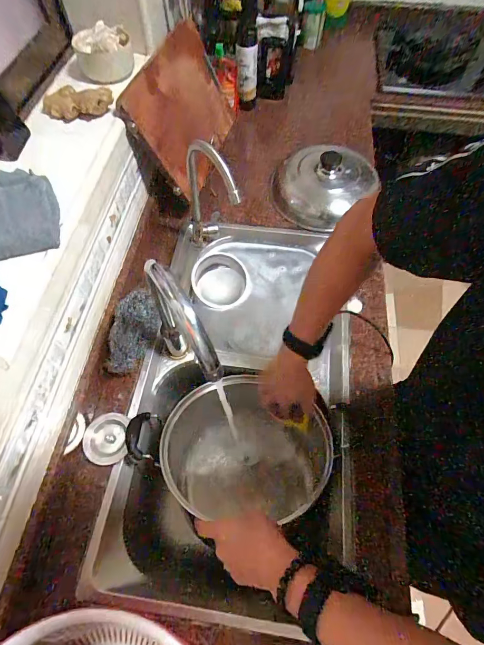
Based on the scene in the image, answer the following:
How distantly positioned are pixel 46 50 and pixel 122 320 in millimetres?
532

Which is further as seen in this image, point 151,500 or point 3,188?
point 151,500

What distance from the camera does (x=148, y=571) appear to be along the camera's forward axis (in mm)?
519

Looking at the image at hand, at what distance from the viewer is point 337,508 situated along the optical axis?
0.581m

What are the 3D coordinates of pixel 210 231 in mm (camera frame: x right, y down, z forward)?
(-74, -210, 781)

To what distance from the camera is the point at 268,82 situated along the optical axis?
1.069 m

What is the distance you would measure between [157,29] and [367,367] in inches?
35.45

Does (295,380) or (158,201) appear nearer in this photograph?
(295,380)

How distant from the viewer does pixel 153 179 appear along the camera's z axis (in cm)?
72.4

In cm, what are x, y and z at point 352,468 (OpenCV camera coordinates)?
(19.7, 26.0, 60.3)

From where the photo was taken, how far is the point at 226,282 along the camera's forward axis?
30.16 inches

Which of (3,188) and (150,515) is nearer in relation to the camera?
(3,188)

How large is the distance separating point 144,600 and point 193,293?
0.528 m

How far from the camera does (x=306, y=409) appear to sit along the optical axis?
25.72 inches

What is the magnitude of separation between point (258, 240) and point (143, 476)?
1.835 ft

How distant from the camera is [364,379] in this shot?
0.641 m

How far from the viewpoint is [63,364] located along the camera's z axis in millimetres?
518

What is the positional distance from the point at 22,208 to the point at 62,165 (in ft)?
0.561

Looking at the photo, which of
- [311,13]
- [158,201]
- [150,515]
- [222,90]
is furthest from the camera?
[311,13]

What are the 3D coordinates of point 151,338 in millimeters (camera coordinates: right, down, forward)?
(-172, 30, 641)

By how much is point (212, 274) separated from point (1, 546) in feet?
1.867

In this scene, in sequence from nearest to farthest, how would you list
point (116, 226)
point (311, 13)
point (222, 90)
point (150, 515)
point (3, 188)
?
point (3, 188) → point (150, 515) → point (116, 226) → point (222, 90) → point (311, 13)

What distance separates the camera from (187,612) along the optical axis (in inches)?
18.78
